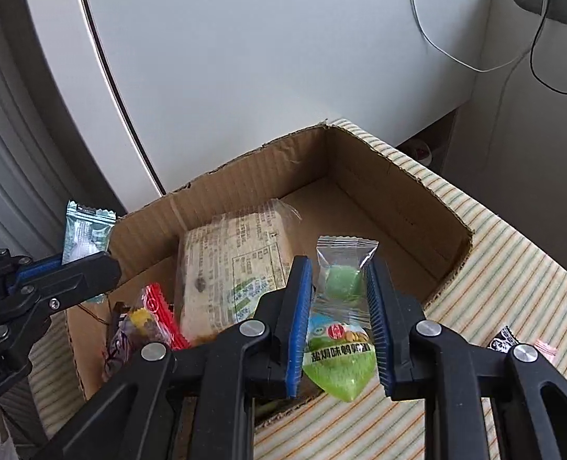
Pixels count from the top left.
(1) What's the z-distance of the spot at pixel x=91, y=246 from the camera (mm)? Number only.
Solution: 133
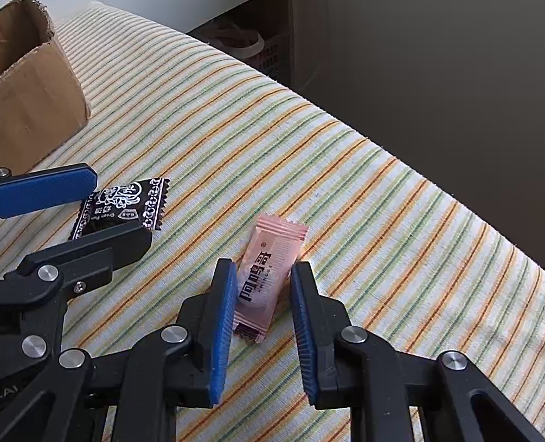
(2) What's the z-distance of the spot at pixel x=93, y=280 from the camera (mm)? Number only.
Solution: 103
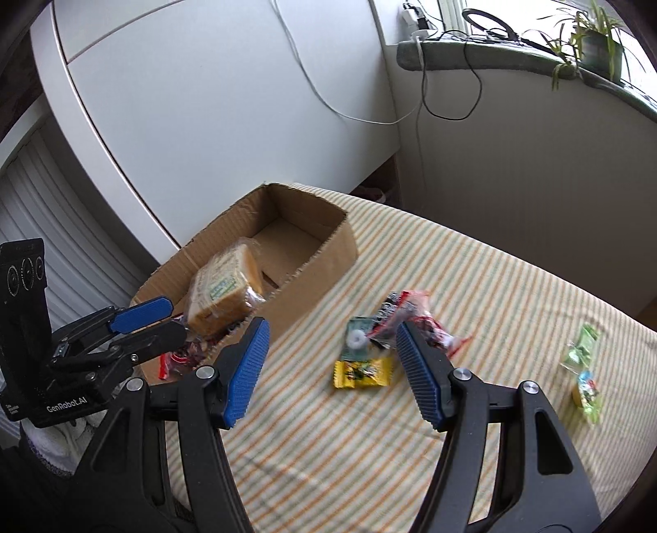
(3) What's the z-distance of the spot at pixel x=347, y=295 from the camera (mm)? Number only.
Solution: 255
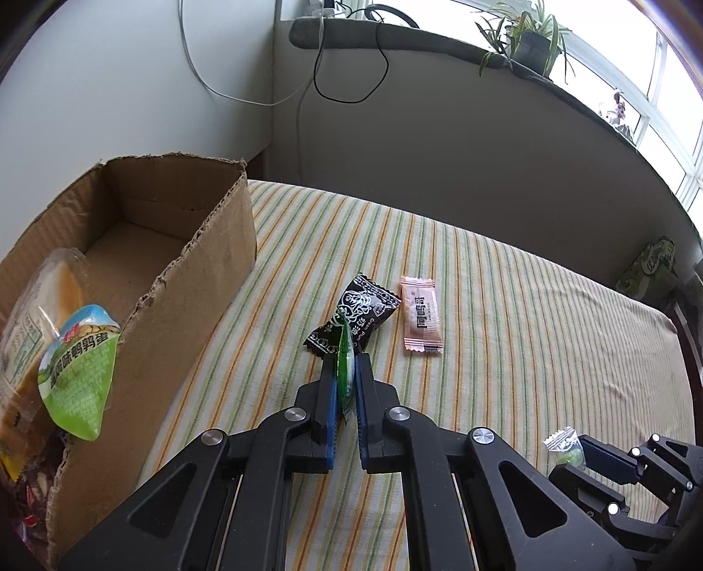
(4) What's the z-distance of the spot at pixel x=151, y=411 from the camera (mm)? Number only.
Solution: 81
